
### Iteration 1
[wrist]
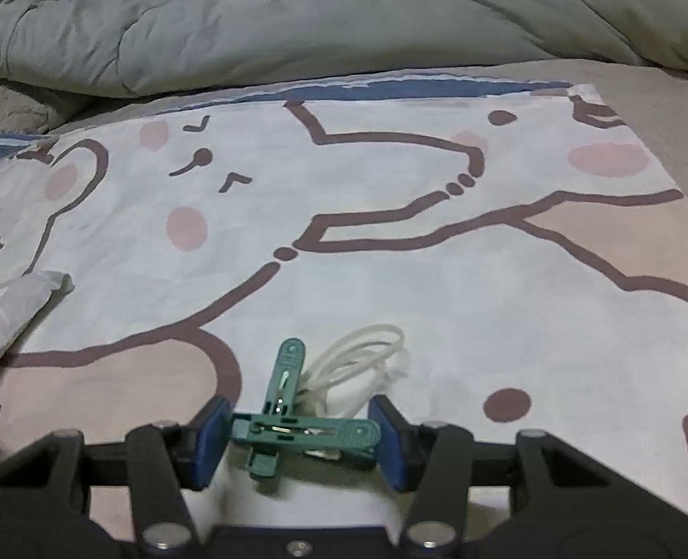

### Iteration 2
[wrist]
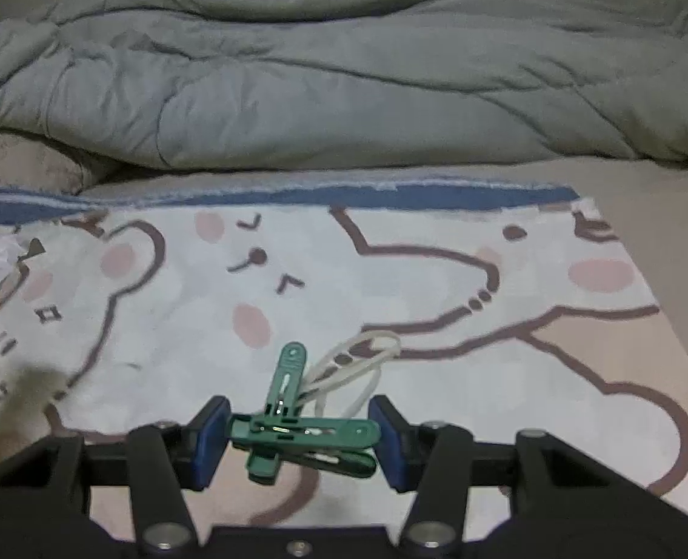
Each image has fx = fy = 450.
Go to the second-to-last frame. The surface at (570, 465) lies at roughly 8 cm from the camera.
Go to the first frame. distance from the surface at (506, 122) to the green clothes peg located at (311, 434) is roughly 30 cm

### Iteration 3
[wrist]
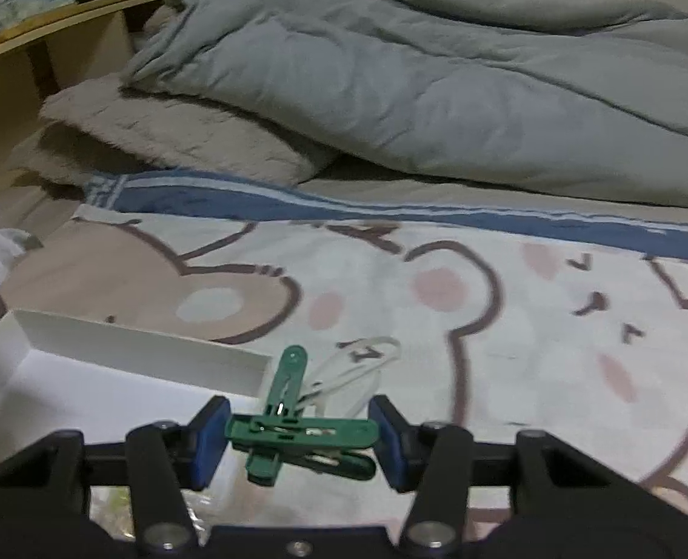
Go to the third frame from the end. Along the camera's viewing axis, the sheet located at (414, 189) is 29 cm out.
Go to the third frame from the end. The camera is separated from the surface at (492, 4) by 47 cm.
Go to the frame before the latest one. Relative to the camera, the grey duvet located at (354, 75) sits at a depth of 59 cm.
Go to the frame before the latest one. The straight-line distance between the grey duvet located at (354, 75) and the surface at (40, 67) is 50 cm.
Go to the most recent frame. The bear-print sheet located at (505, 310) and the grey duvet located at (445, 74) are 39 cm apart.
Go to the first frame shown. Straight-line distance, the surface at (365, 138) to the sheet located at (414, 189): 7 cm.
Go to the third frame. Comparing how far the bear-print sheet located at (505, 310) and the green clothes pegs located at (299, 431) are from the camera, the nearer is the green clothes pegs.
